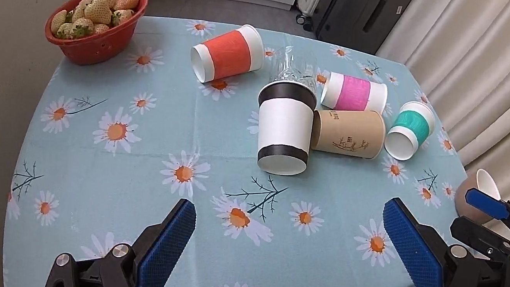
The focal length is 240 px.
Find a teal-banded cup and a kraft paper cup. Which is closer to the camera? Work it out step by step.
Teal-banded cup: pixel (410, 130), depth ≈ 34.2 cm
Kraft paper cup: pixel (348, 133), depth ≈ 29.3 cm
Comparison: 29.3 < 34.2
Closer to the camera: kraft paper cup
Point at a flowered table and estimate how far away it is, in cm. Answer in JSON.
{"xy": [115, 186], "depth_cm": 20.1}
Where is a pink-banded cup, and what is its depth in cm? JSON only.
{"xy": [354, 91], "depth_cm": 34.6}
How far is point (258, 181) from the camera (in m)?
0.27
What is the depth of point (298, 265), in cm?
22.7
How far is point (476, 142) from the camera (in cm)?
72.5
